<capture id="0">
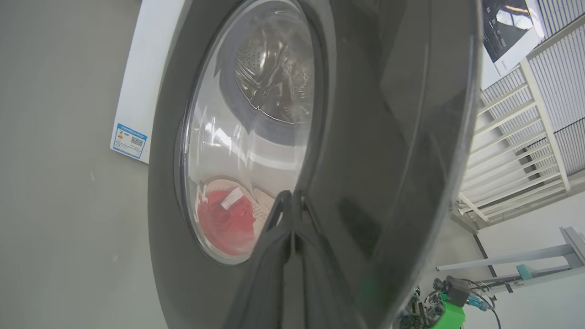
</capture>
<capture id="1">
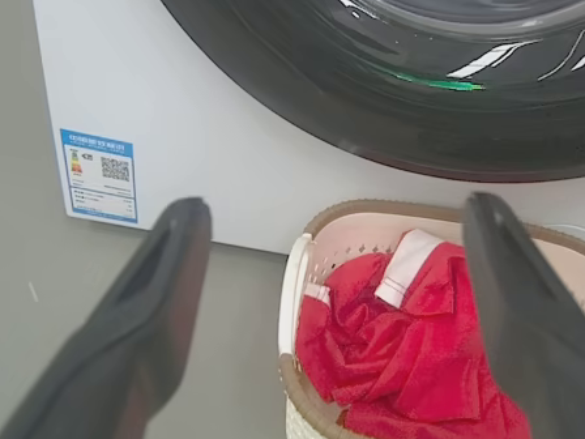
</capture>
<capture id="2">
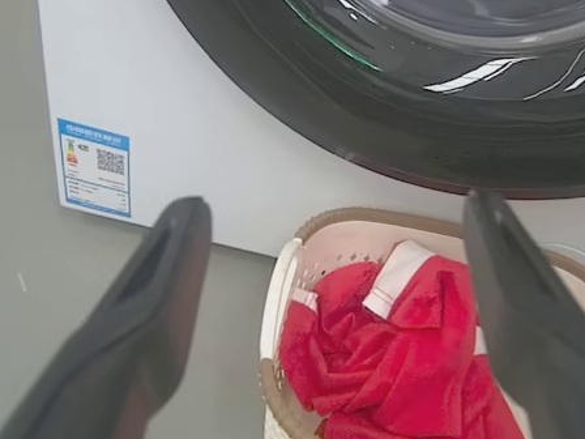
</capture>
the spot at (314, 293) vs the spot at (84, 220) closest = spot at (314, 293)
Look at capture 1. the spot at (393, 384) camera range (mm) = 501
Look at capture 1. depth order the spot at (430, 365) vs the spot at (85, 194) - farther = spot at (85, 194)
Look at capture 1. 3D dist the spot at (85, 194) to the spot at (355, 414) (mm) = 351
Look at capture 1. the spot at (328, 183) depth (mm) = 606
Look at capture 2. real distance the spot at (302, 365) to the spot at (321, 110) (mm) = 206
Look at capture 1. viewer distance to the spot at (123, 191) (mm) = 662
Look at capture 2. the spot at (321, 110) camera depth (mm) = 484
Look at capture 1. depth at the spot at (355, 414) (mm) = 513
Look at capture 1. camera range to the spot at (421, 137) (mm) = 483
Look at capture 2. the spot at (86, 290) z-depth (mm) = 662
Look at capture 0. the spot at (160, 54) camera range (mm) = 424
